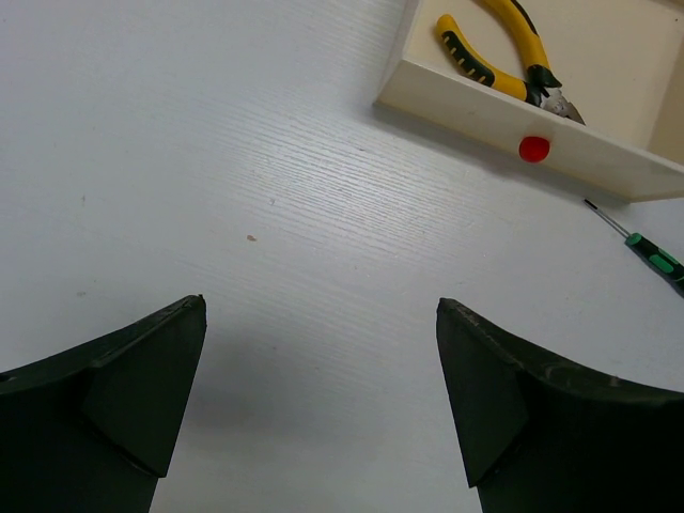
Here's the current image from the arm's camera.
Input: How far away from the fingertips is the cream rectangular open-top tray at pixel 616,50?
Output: Roughly 33.8 cm.
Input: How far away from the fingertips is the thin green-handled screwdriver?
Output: Roughly 31.2 cm.
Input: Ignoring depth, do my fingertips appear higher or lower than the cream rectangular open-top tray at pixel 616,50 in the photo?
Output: Lower.
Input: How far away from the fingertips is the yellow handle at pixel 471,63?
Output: Roughly 23.7 cm.
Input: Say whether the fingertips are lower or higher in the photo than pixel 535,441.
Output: Higher.
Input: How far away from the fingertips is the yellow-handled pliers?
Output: Roughly 26.2 cm.
